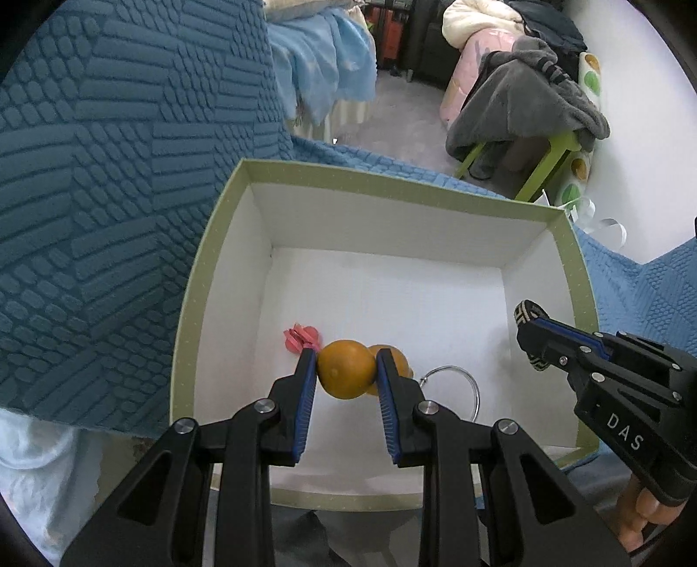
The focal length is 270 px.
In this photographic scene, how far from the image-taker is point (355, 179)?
0.15 meters

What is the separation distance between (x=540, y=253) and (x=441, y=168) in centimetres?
83.4

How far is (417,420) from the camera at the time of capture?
2.91 inches

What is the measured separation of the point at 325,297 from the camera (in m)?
0.23

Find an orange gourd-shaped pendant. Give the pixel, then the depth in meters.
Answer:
[346,369], 0.109 meters

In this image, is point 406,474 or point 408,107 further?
point 408,107

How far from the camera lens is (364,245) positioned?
0.751 ft

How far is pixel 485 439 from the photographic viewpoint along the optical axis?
0.212 feet

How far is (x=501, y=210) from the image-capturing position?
0.15 m

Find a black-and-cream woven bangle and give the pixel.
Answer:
[529, 312]

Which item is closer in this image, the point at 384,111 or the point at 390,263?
the point at 390,263

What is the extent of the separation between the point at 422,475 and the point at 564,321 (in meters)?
0.17

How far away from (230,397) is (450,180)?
0.33 meters

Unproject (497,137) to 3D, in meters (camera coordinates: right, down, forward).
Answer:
(0.451, -0.444, 0.606)

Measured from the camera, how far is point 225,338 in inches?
6.00

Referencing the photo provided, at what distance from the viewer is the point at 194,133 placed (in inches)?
5.68

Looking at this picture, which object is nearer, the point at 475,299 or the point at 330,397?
the point at 330,397

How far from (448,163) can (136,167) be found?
102.4 cm

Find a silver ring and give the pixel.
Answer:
(458, 384)

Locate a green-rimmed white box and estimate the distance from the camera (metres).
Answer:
(227,227), 0.143 metres

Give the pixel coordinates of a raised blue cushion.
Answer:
(109, 196)

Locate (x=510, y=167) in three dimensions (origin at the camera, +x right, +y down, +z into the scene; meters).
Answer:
(0.705, -0.509, 0.897)
